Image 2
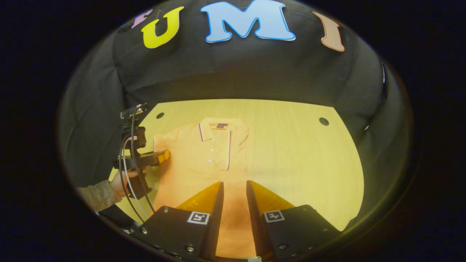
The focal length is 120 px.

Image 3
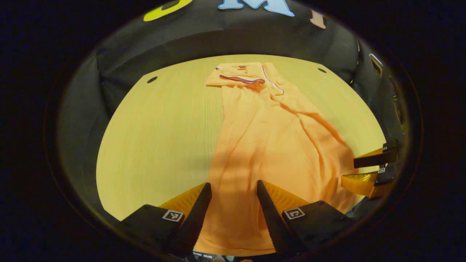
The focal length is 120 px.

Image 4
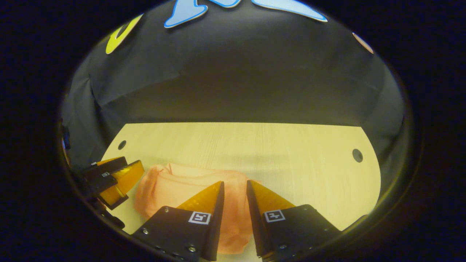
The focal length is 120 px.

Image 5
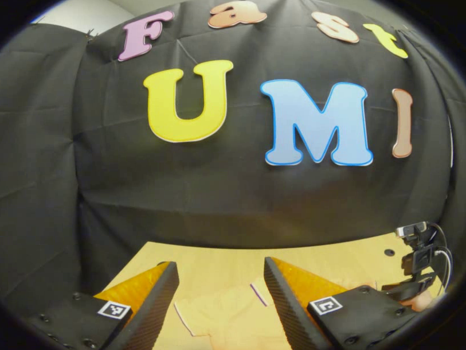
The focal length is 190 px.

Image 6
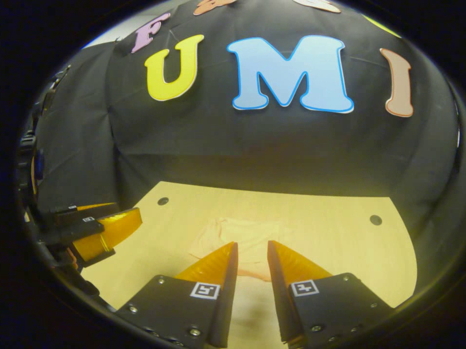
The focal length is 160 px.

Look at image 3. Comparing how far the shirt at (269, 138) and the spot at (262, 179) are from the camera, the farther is the shirt at (269, 138).
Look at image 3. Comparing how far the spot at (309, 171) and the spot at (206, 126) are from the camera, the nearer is the spot at (309, 171).
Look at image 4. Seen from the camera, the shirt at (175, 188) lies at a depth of 201 millimetres.
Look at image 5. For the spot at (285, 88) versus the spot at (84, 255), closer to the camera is the spot at (285, 88).
